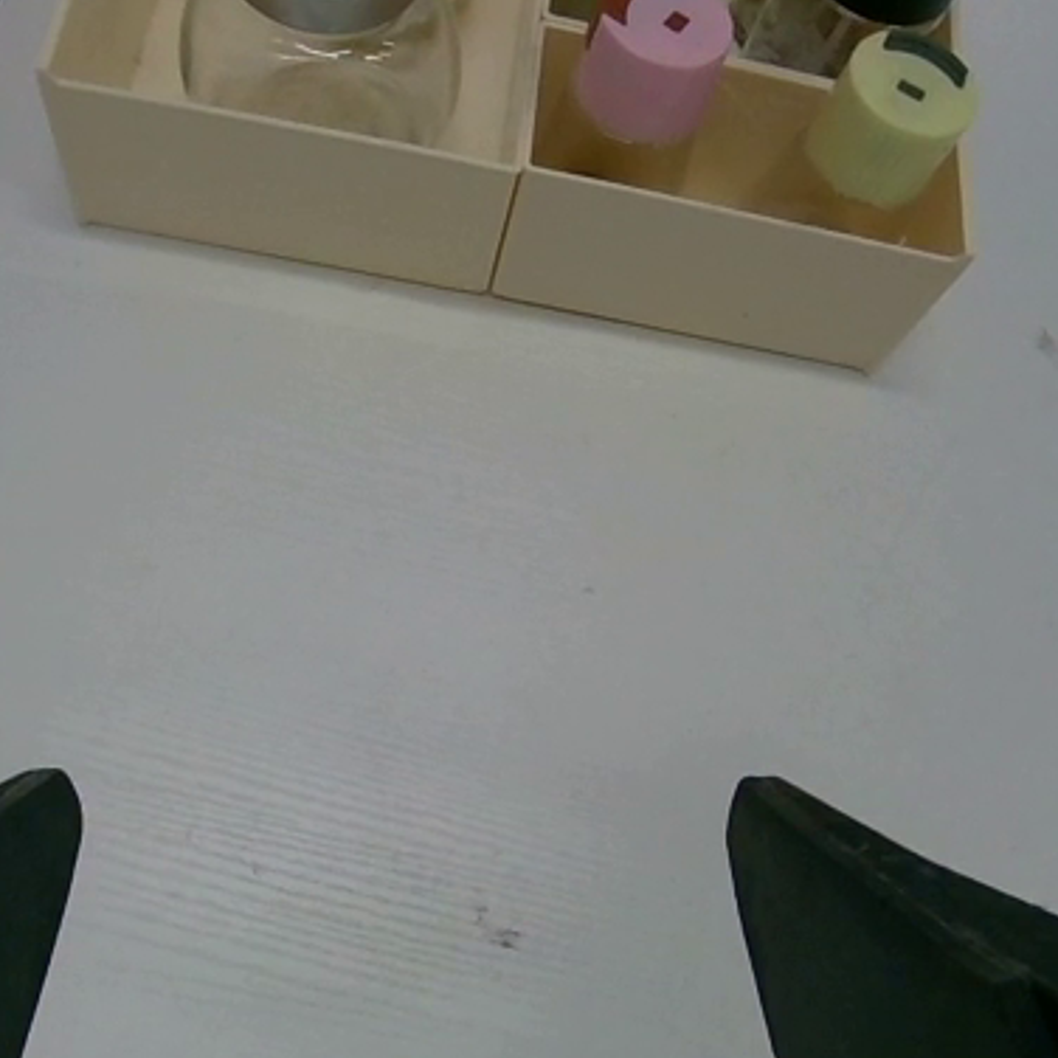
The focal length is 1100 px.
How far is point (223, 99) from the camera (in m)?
0.382
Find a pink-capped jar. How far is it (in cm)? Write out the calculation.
Location: (648, 54)
Edges: (584, 57), (711, 103)
Size in pixels = sqrt((711 - 584)^2 + (103 - 57)^2) = 135 px
True size: about 4.6 cm
Distance from the camera = focal length * true size / size in pixels = 1100 * 4.6 / 135 = 37.5 cm
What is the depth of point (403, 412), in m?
0.417
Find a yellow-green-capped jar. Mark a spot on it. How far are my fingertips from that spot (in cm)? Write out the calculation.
Where the fingertips would meet: at (403, 793), depth: about 14.9 cm
Yellow-green-capped jar: at (893, 116), depth: about 35.5 cm
Ahead = object depth - fingertip depth = 35.5 - 14.9 = 20.6 cm
Right of the fingertips: about 15.2 cm
Down from the fingertips: about -19.7 cm
Distance = sqrt(ahead^2 + right^2 + down^2) = sqrt(20.6^2 + 15.2^2 + (-19.7)^2) = 32.3 cm
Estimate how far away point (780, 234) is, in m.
0.387
